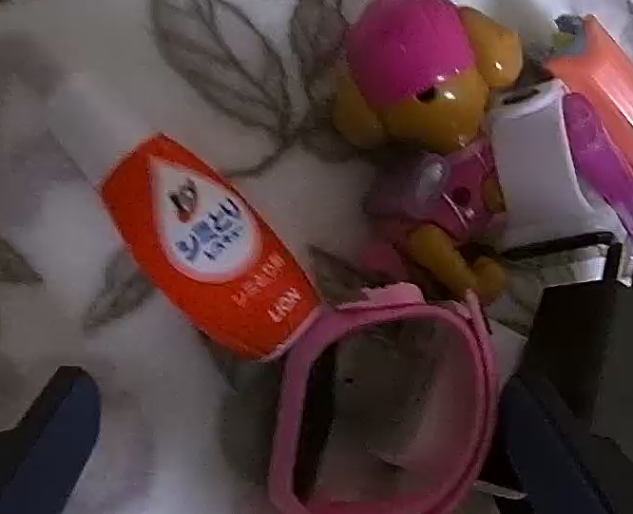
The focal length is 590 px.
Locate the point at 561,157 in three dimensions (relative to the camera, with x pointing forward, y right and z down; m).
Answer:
(0.124, 0.056, -0.022)

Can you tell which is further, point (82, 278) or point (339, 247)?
point (339, 247)

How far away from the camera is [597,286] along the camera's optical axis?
119 millimetres

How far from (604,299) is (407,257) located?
48 mm

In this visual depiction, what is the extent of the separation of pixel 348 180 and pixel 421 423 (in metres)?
0.064

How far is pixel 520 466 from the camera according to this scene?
10.5 centimetres

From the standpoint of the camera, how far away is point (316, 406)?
0.129 metres

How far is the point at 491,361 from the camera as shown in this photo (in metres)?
0.114

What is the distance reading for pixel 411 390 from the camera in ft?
0.441

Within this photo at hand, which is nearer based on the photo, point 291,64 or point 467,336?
point 467,336

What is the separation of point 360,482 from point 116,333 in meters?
0.074

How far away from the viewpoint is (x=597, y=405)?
4.26 inches

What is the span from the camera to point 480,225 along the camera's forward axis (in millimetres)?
138

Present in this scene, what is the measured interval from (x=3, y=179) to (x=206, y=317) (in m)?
0.057

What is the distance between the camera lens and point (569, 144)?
130 mm

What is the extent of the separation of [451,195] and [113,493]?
0.352 feet

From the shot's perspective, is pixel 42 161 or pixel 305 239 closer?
pixel 42 161

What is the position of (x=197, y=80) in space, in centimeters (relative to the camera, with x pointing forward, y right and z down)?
(13.7, -2.9, -4.3)

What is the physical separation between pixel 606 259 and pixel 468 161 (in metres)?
0.042

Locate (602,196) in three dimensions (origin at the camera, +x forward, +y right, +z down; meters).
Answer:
(0.139, 0.075, -0.015)

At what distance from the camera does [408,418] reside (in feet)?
0.432
